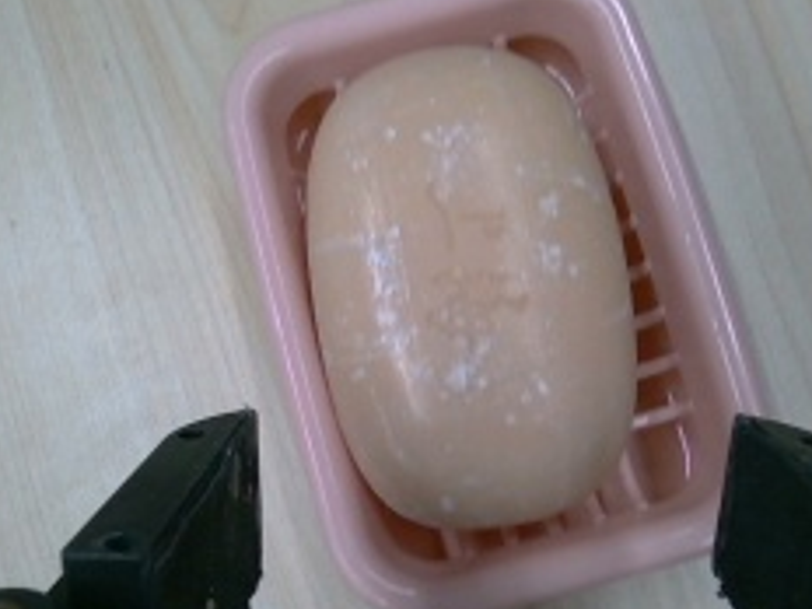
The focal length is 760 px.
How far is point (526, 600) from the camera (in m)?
0.138
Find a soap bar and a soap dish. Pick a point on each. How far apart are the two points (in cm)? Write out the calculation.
Soap bar: at (470, 281), depth ≈ 13.3 cm
Soap dish: at (274, 197), depth ≈ 14.8 cm
Gap in the image plane ≈ 4.2 cm
Depth gap = 14.8 - 13.3 = 1.5 cm
Distance = √(gap in the image plane² + depth gap²) = √(4.2² + 1.5²) = 4.5 cm
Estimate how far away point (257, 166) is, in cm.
14.8
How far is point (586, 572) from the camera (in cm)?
13.7
